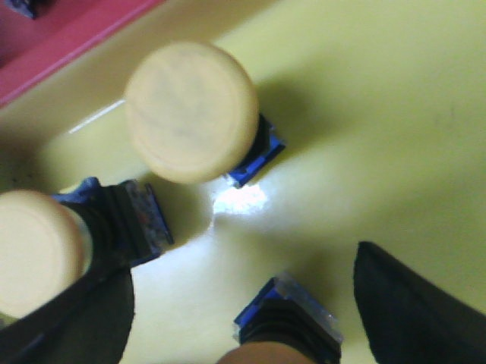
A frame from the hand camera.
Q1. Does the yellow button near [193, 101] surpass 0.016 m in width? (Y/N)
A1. Y

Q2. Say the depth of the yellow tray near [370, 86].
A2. Approx. 0.17 m

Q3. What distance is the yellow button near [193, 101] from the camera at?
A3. Approx. 0.10 m

